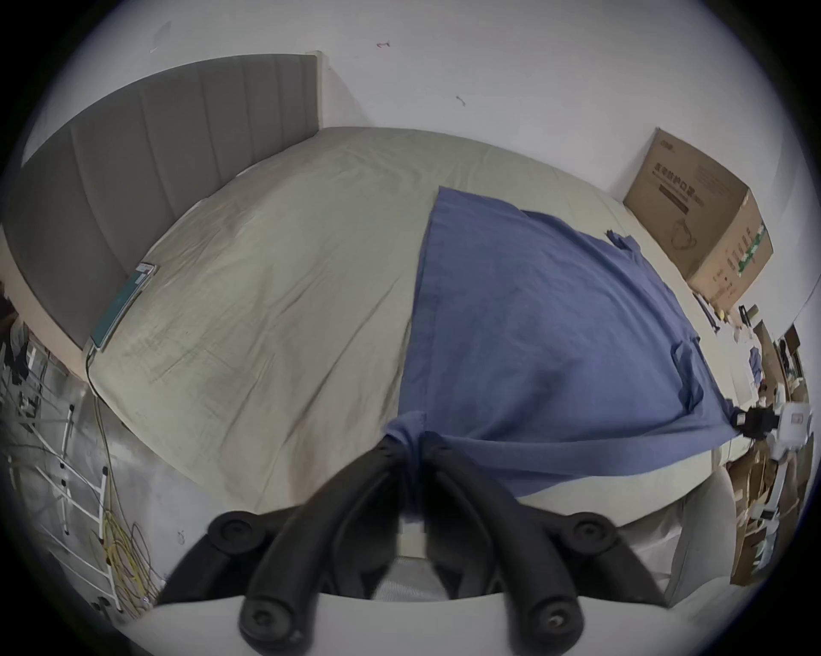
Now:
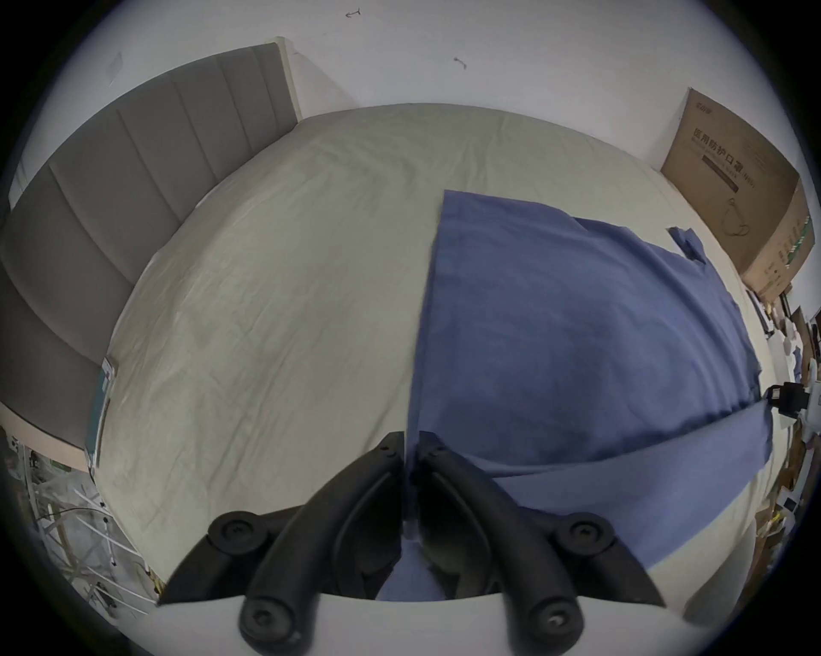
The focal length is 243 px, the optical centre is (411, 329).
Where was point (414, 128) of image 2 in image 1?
[419, 149]
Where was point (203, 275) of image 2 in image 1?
[264, 211]
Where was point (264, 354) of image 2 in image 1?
[325, 247]
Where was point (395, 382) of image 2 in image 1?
[410, 261]
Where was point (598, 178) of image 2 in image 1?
[553, 195]
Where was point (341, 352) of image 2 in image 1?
[378, 248]
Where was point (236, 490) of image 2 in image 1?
[292, 315]
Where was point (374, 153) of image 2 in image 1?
[391, 161]
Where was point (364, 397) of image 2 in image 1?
[392, 266]
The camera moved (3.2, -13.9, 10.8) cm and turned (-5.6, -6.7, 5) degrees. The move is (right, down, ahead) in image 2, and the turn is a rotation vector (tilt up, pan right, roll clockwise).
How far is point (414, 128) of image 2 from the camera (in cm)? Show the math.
Same point in image 1: (419, 149)
Lens distortion: too large to triangulate
Depth by eye ≈ 39.9 cm
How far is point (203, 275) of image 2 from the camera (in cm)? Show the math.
Same point in image 1: (264, 211)
Lens distortion: too large to triangulate
Depth by eye ≈ 21.9 cm
